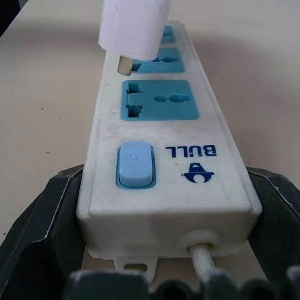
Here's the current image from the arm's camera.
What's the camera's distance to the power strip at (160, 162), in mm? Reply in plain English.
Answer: The power strip at (160, 162) sits 81 mm from the camera.
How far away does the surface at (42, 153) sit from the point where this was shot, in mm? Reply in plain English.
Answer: The camera is separated from the surface at (42, 153) by 133 mm.
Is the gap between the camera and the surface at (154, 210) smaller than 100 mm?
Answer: Yep.
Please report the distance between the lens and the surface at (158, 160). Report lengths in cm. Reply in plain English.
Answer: The surface at (158, 160) sits 8 cm from the camera.
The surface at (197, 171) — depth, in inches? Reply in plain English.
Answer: Measured from the camera, the surface at (197, 171) is 3 in away.
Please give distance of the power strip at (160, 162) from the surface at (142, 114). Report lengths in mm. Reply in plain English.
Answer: The Euclidean distance from the power strip at (160, 162) to the surface at (142, 114) measures 26 mm.
